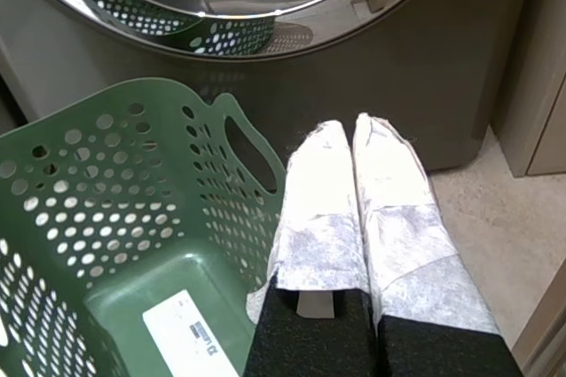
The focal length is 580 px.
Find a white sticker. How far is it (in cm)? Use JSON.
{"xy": [204, 373], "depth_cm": 71.9}
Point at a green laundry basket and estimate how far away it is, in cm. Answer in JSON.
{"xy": [113, 210], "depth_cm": 73.3}
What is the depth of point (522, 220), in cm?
83.7
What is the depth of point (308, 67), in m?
0.700
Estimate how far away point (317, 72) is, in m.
0.707
